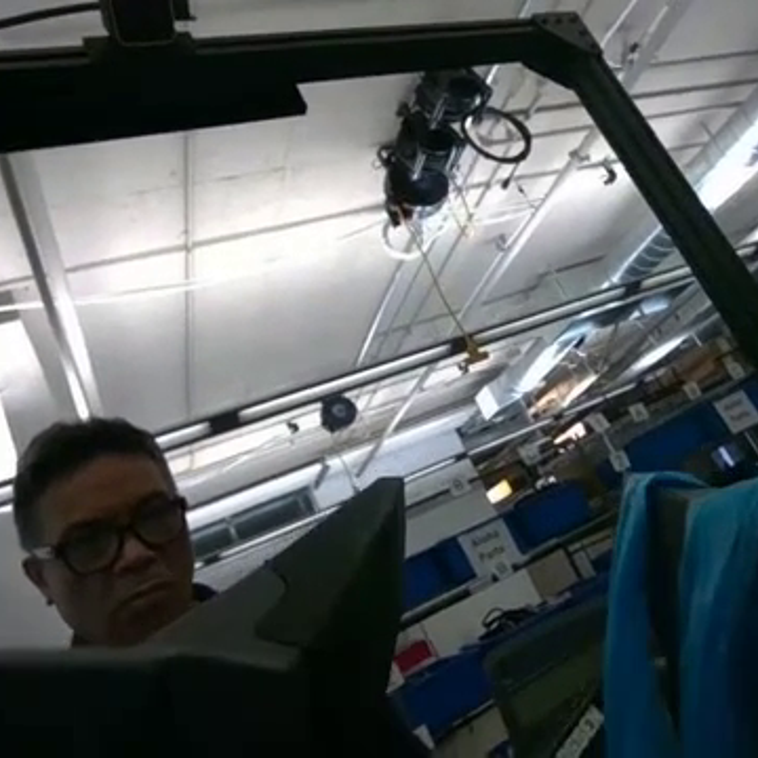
**Question:** Depth estimate for the pale blue bag near x=746, y=708, please.
(A) 34 mm (B) 67 mm
**Answer:** (B) 67 mm

**Question:** I'm aiming for the pale blue bag near x=746, y=708: left or right from here?
(A) left (B) right
**Answer:** (B) right

